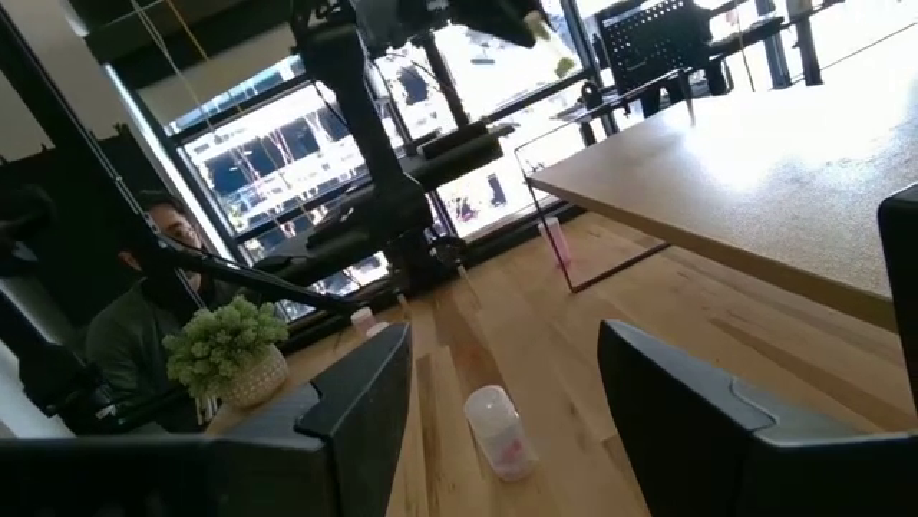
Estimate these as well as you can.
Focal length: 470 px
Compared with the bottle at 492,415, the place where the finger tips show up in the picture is higher.
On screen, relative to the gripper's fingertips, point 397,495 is lower.
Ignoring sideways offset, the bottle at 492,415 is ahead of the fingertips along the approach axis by 16.3 centimetres.
